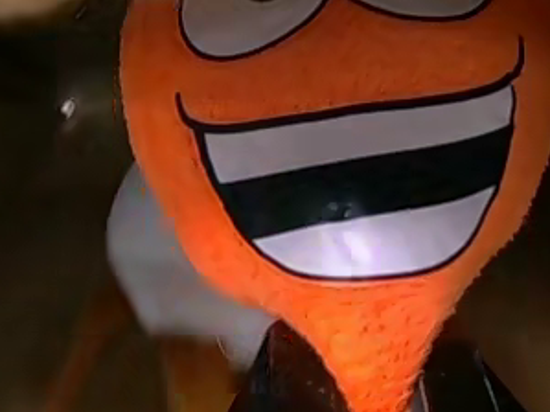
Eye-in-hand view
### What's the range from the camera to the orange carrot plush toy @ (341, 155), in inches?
Approximately 3.2 inches.

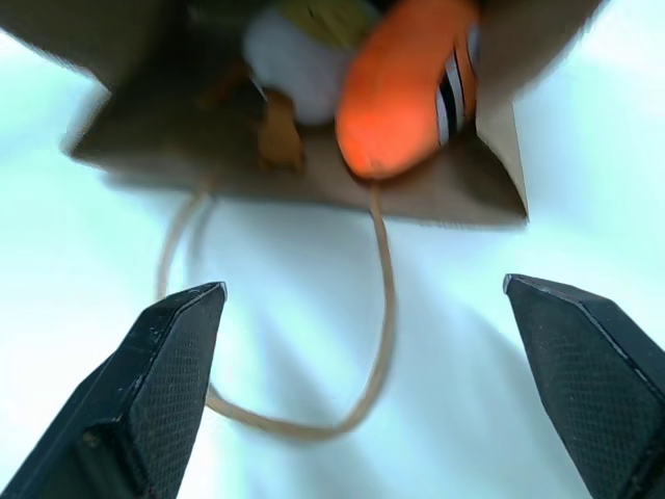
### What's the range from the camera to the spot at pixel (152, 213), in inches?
Approximately 7.5 inches.

